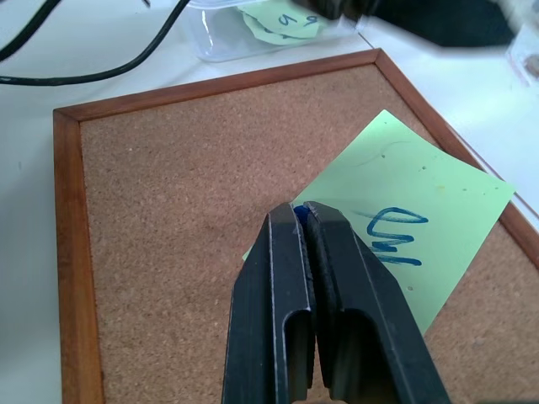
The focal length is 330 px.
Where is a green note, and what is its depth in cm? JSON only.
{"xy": [403, 223], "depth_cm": 10.4}
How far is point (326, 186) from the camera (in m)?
0.122
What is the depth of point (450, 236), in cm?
10.5
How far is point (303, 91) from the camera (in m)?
0.290
